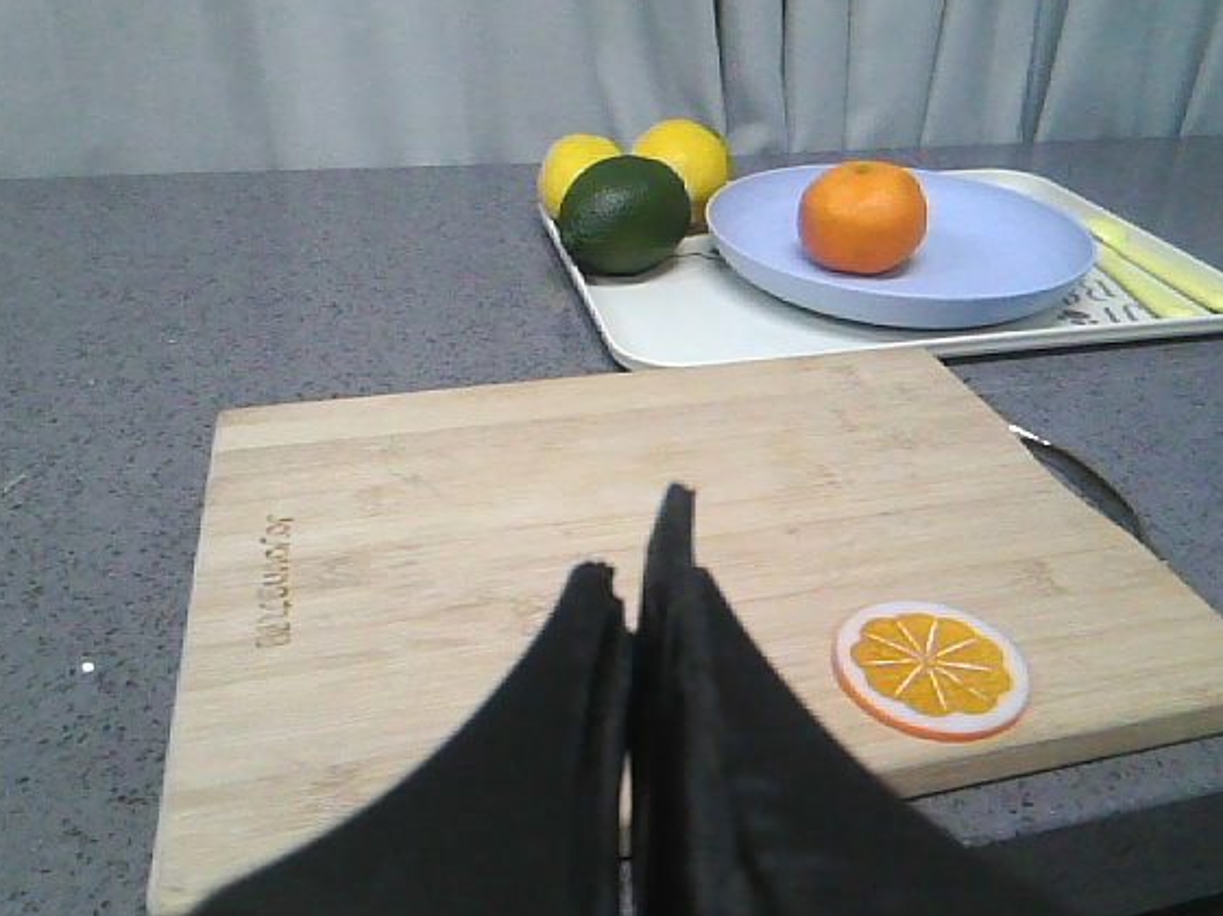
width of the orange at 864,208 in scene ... 7.0 cm
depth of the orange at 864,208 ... 59.6 cm
